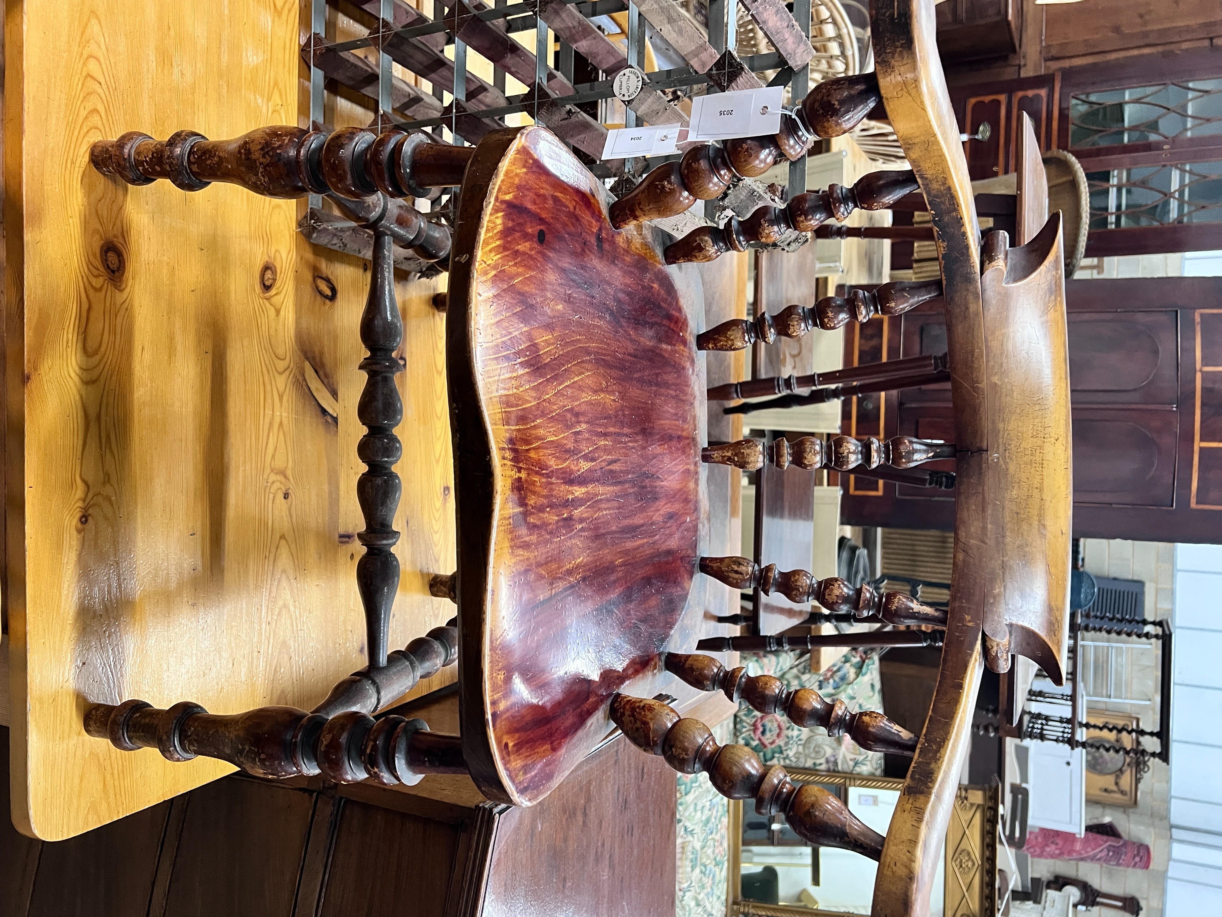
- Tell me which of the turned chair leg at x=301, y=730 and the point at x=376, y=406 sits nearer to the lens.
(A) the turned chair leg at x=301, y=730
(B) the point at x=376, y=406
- A
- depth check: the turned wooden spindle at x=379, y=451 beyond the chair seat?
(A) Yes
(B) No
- A
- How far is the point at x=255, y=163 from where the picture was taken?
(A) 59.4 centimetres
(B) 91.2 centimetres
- B
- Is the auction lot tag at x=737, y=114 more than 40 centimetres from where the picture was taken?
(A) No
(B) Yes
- B
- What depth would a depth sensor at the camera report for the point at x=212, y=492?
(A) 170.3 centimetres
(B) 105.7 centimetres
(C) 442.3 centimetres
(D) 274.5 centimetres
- B
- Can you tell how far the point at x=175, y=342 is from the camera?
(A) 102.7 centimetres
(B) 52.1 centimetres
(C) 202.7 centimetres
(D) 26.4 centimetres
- A
